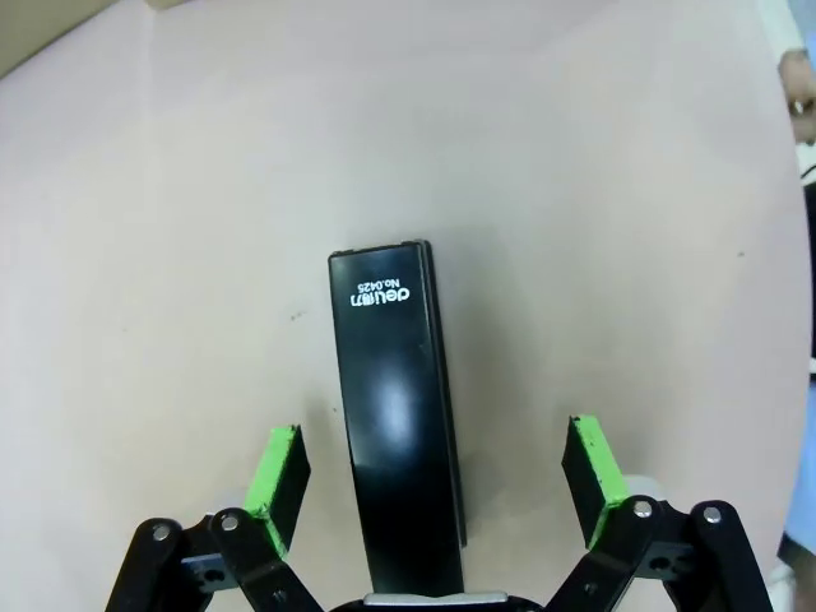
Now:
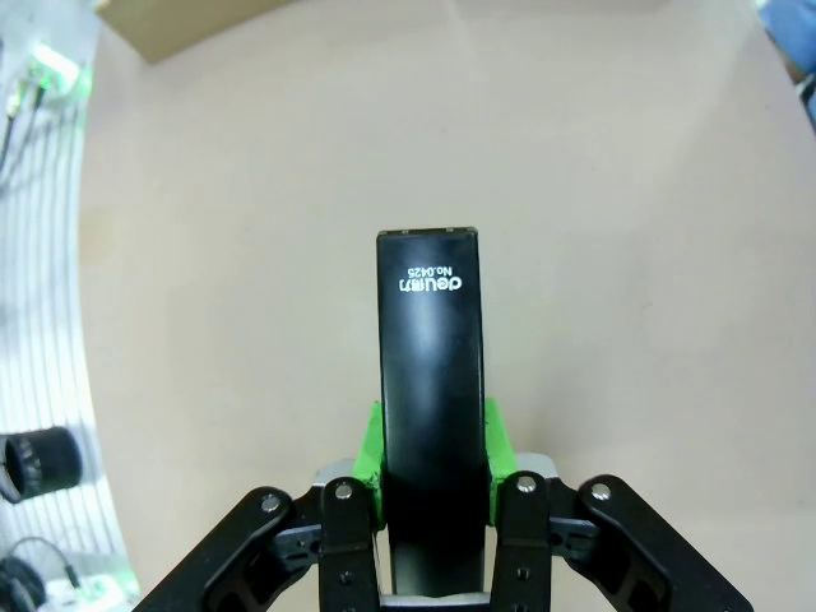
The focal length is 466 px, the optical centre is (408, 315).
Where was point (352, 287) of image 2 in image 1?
[63, 501]
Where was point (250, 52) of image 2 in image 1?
out of view
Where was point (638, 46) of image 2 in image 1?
[484, 133]
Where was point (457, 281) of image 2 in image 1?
moved
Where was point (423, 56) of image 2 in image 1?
[104, 180]
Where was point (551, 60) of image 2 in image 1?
[290, 181]
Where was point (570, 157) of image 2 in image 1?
[293, 385]
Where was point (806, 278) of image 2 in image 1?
hidden
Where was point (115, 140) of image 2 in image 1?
out of view
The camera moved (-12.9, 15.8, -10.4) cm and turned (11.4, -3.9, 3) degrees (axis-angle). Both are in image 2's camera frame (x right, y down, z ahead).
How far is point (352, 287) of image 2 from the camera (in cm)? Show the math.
Match in image 1: (63, 501)
Lens distortion: too large to triangulate
Estimated depth ~ 27.4 cm
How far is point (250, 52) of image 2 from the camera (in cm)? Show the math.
Match in image 1: out of view, so can't triangulate
Estimated depth ~ 29.8 cm
